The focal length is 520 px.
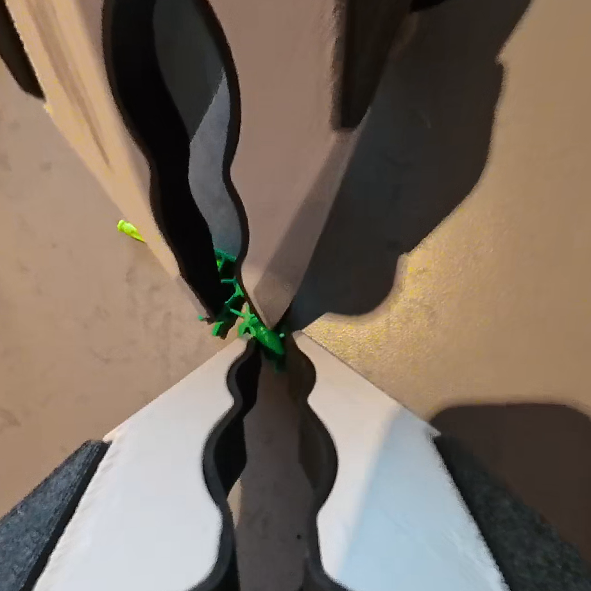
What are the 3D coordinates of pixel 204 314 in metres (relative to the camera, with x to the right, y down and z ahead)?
(-0.027, 0.006, 0.152)

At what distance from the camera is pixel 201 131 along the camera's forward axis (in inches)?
6.60

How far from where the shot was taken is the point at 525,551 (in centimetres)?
6.9

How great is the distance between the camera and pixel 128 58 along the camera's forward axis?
4.30 inches

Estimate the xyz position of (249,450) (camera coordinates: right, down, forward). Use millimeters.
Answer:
(-14, 49, 155)

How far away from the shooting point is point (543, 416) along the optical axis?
0.14 meters

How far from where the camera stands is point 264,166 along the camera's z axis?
106mm

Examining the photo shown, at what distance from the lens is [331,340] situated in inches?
6.04

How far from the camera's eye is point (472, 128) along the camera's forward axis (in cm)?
15.3

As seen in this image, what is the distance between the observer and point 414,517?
0.245ft

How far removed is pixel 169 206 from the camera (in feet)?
0.40

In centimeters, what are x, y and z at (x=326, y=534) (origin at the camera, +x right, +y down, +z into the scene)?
(0.5, 3.5, 7.1)

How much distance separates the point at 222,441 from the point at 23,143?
0.14m
